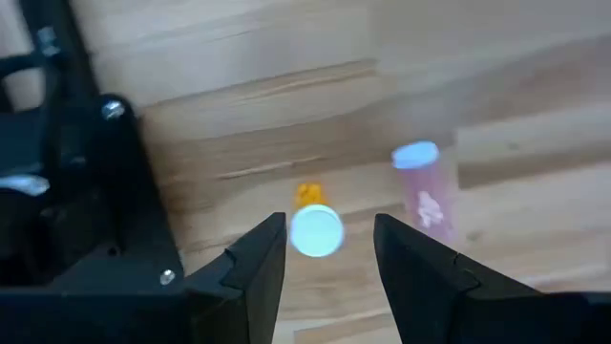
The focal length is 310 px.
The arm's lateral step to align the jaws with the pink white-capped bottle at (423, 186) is 7 centimeters to the right.
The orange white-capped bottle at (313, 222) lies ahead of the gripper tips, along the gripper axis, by 4 centimeters.
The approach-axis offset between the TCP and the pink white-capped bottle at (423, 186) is 10 centimeters.
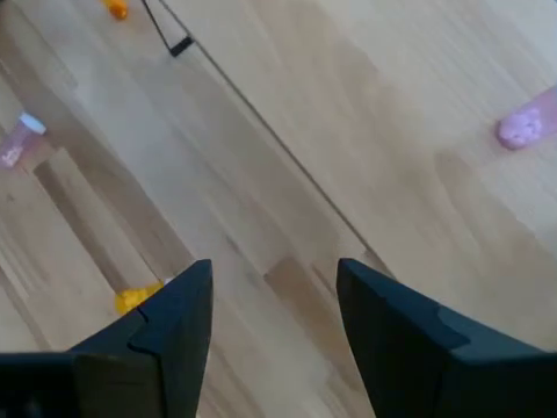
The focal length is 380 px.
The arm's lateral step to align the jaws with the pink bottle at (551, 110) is 14 centimeters to the right.
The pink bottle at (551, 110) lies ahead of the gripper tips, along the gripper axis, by 10 centimeters.
